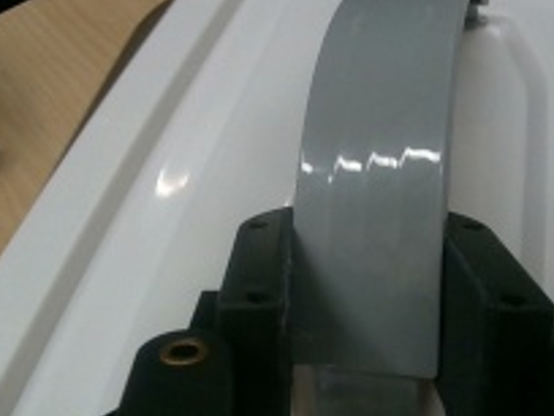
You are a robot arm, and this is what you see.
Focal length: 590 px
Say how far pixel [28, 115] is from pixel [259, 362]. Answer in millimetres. 384 millimetres
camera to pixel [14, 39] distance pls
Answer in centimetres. 47.1 centimetres
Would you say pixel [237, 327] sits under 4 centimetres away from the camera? no
